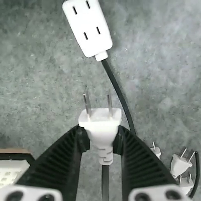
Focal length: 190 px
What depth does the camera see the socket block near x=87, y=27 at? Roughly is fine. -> 7 in.
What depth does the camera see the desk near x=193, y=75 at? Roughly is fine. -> 8 in.
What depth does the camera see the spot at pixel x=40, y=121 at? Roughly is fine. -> 9 in.
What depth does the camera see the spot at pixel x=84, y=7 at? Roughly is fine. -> 6 in.
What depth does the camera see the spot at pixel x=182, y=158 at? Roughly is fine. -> 10 in.
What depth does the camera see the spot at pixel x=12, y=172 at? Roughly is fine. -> 8 in.
